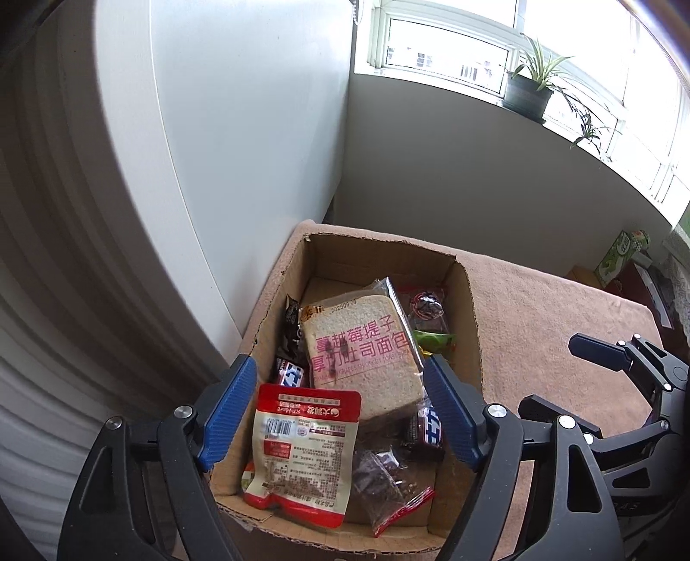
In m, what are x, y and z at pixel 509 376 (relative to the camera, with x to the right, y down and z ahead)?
(0.183, 0.097, 0.232)

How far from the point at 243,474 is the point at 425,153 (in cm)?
76.8

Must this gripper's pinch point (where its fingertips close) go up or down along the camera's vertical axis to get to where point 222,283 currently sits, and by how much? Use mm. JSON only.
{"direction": "up", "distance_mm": 37}

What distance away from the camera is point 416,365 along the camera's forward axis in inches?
7.08

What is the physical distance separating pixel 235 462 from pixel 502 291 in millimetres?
354

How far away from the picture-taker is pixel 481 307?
0.291m

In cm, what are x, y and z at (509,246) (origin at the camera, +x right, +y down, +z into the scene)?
(59.1, -14.1, 78.7)

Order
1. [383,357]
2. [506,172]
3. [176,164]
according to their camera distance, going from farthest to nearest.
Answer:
[506,172], [383,357], [176,164]

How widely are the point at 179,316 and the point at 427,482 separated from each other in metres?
0.231

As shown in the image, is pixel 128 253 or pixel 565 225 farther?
pixel 565 225

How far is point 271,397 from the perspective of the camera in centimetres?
18.0

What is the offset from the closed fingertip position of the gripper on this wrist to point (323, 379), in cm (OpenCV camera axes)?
(-1.2, 3.4, 5.7)

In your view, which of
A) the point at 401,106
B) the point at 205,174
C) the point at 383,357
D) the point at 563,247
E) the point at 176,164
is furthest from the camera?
the point at 563,247

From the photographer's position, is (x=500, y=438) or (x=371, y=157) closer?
(x=500, y=438)

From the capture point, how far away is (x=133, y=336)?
0.231m

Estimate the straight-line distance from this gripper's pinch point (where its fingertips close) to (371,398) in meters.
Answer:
0.064

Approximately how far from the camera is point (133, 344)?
23.2 centimetres

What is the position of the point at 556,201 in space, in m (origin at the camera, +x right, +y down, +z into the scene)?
(0.702, -0.276, 0.613)

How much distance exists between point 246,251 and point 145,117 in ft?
0.577

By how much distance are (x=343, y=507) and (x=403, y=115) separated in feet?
2.487

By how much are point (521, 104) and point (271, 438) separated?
86.8cm

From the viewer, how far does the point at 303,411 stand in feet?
0.568

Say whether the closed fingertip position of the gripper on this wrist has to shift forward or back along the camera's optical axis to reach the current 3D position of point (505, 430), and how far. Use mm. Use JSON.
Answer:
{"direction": "back", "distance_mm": 71}

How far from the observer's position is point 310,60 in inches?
10.62

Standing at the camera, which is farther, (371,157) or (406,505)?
(371,157)

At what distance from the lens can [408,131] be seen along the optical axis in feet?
1.987

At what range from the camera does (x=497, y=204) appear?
693 millimetres
